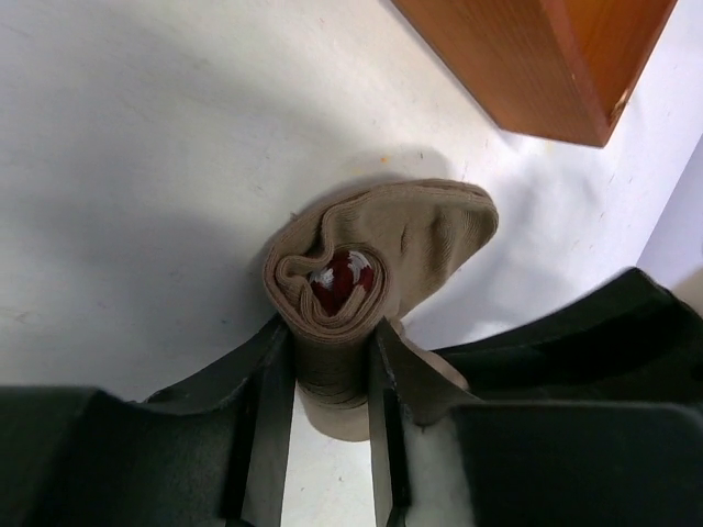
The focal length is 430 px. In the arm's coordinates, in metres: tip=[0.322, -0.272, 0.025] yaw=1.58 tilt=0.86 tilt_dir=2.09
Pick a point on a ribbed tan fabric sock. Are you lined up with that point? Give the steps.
Ribbed tan fabric sock: at (415, 230)
Spot straight below the gripper: (303, 299)
Gap right in the image: about 0.047 m
Gap up in the image: about 0.018 m
Image right, in the arm's axes = (cos(yaw), sin(yaw)) = (cos(1.58), sin(1.58)) = (-0.009, 1.000)
Image up, in the arm's axes = (-sin(yaw), cos(yaw)) = (-1.000, -0.009)
Move = gap right * image right + gap up * image up = 0.047 * (-0.009, 1.000) + 0.018 * (-1.000, -0.009) = (-0.018, 0.047) m
Goal = tip + move = (0.322, -0.272) + (-0.018, 0.047) = (0.304, -0.225) m
Distance to move = sqrt((-0.018)^2 + 0.047^2) = 0.050 m
Lined up (within 0.02 m)? 0.050 >= 0.02, so no
